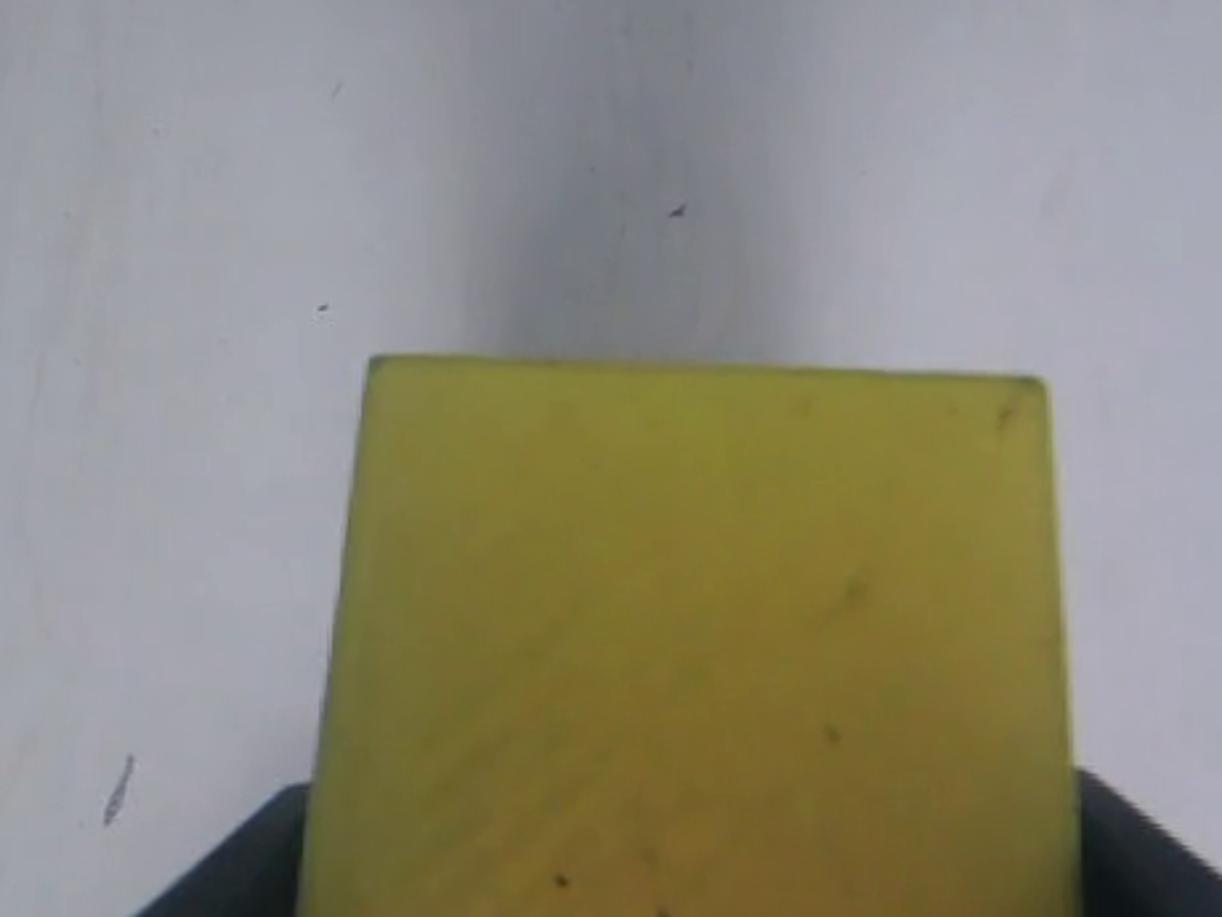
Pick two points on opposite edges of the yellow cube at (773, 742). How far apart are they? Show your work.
Real span ≈ 5.7 cm
Edges: (326, 726), (1070, 753)
Span in pixels = sqrt((1070 - 326)^2 + (753 - 726)^2) = 744 px
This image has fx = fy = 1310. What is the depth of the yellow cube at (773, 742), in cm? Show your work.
Distance = focal length * real span / span in pixels = 1310 * 5.7 / 744 = 10.0 cm
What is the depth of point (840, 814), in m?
0.099
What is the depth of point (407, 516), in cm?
10.7
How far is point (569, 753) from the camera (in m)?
0.100
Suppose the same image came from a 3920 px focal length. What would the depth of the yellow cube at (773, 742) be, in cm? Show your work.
Distance = focal length * real span / span in pixels = 3920 * 5.7 / 744 = 30.0 cm
